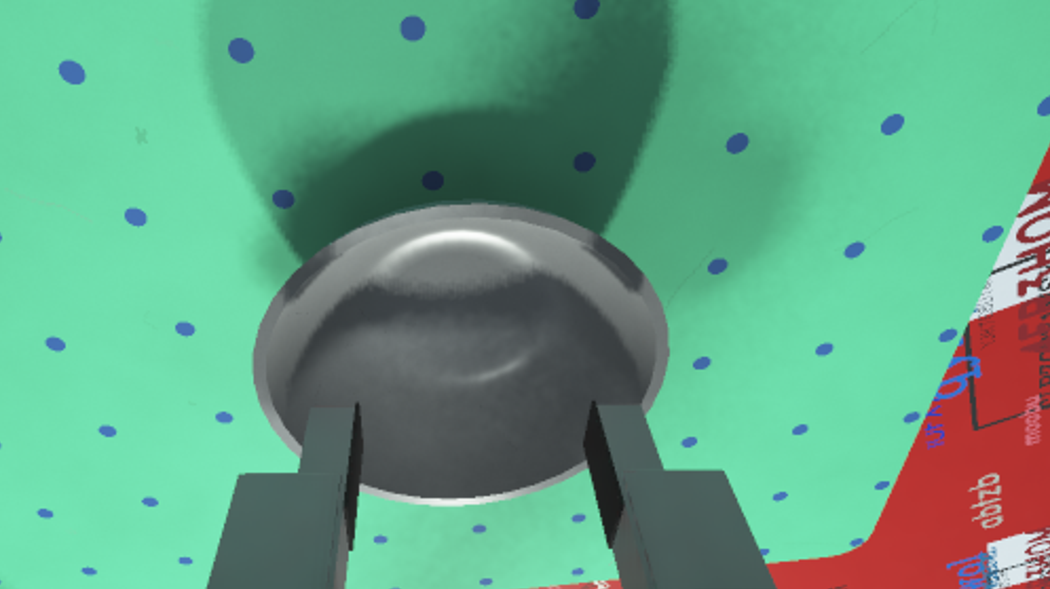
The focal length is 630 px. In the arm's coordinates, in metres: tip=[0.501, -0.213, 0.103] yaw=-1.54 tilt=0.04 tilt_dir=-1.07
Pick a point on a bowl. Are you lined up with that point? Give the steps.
Bowl: at (461, 347)
Where the gripper would land: (462, 326)
Error right in the picture ≈ 0.000 m
Error up in the picture ≈ -0.008 m
Picture right, in the arm's axes = (cos(yaw), sin(yaw)) = (cos(-1.54), sin(-1.54)) = (0.031, -1.000)
Picture up, in the arm's axes = (-sin(yaw), cos(yaw)) = (1.000, 0.031)
Move = error right × picture right + error up × picture up = 0.000 × (0.031, -1.000) + (-0.008) × (1.000, 0.031) = (-0.008, 0.000) m
Target = tip + move = (0.501, -0.213) + (-0.008, 0.000) = (0.493, -0.213) m
Length of the move = √((-0.008)² + 0.000²) = 0.008 m
Lined up (within 0.02 m)? 0.008 < 0.02, so yes
